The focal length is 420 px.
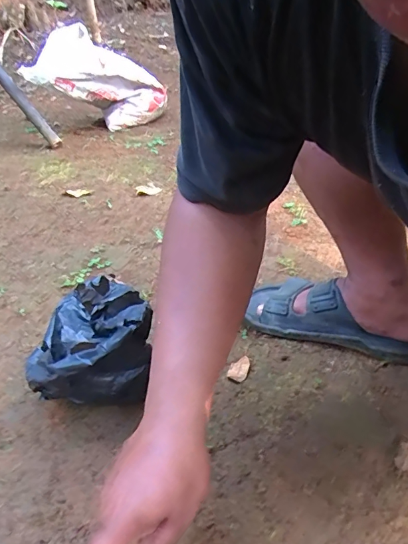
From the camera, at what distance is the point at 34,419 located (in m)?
0.565

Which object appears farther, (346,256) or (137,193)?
(137,193)

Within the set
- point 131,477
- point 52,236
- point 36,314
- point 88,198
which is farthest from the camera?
point 88,198

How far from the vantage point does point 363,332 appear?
60.2 cm

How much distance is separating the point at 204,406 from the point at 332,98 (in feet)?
0.824

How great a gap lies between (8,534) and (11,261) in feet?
2.008

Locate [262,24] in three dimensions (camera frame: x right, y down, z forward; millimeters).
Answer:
(32, -136, 229)

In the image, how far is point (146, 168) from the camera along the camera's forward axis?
1.296 m

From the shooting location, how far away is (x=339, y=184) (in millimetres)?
516

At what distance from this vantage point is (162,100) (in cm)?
183.2

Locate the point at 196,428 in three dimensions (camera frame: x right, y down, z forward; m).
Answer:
(-0.006, 0.129, 0.343)

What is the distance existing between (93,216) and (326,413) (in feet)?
2.535

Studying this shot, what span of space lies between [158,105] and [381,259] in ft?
4.983

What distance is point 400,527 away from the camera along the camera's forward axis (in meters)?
0.420

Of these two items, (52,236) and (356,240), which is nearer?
(356,240)

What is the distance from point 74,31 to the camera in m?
1.632

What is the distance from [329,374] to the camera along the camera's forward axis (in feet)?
1.940

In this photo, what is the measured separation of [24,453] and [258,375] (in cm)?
32.2

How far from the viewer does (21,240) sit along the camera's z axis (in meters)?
1.006

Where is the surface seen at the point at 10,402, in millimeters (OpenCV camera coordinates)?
(-273, 184, 589)

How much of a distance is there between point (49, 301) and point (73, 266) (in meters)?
0.115

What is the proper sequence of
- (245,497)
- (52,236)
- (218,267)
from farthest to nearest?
(52,236), (245,497), (218,267)
